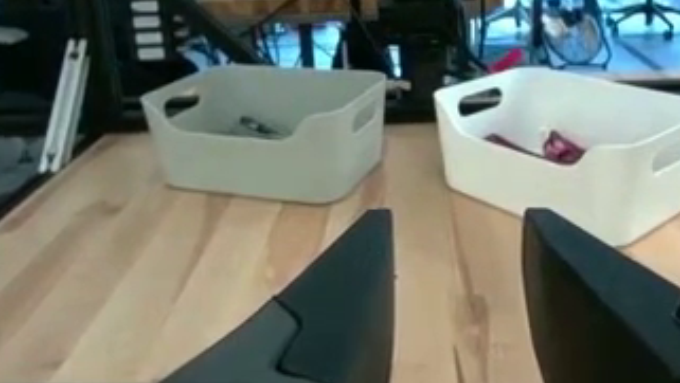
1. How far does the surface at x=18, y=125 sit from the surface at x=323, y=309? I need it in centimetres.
80.9 centimetres
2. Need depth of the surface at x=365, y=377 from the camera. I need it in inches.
3.0 inches
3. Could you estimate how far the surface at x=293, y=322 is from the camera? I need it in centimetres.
7.2 centimetres
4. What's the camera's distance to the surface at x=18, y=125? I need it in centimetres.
79.7 centimetres
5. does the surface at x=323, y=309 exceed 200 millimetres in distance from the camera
no
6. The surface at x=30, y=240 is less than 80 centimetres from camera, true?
yes
